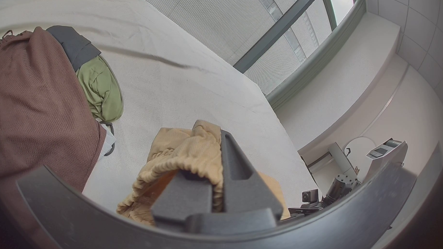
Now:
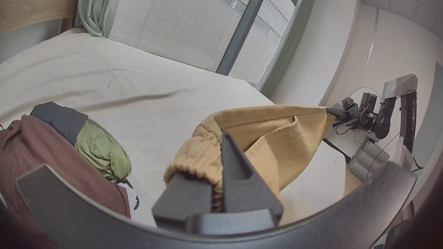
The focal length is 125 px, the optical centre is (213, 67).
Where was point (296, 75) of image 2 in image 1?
[308, 99]
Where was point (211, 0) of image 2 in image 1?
out of view
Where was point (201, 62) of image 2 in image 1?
[222, 51]
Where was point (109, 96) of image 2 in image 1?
[127, 45]
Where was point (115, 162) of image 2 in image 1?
[108, 102]
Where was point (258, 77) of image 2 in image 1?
[271, 87]
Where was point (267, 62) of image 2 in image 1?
[286, 75]
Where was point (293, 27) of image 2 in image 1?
[323, 51]
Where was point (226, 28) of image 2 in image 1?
[258, 27]
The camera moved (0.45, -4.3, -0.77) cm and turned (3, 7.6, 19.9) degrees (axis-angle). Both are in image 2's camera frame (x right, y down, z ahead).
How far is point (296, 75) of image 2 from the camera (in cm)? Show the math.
Same point in image 1: (308, 99)
Lens distortion: too large to triangulate
Estimated depth: about 179.3 cm
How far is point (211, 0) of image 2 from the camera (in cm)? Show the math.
Same point in image 1: out of view, so can't triangulate
Estimated depth: about 122.7 cm
